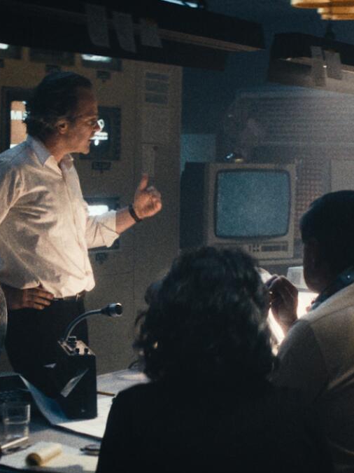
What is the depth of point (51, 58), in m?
3.94
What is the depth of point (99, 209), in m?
4.19
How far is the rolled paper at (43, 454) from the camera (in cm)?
176.2
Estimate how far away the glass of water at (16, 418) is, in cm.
194.7
